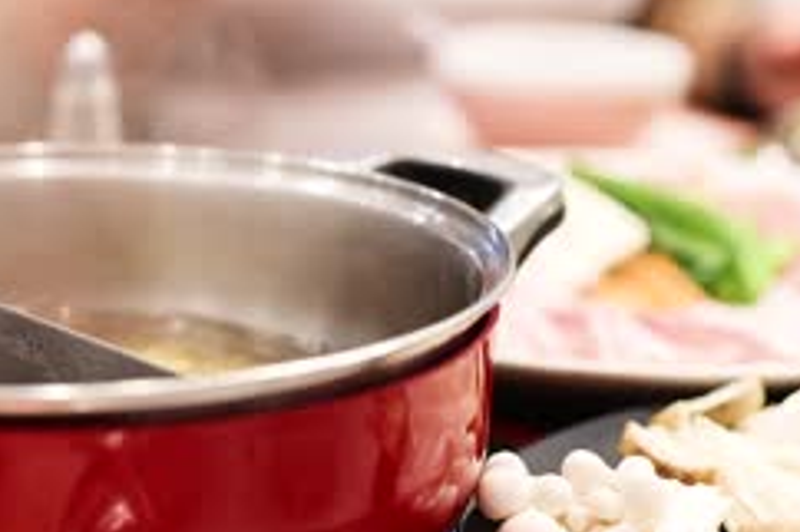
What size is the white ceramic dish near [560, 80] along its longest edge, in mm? 141 mm.
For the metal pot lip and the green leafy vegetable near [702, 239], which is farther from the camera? The green leafy vegetable.
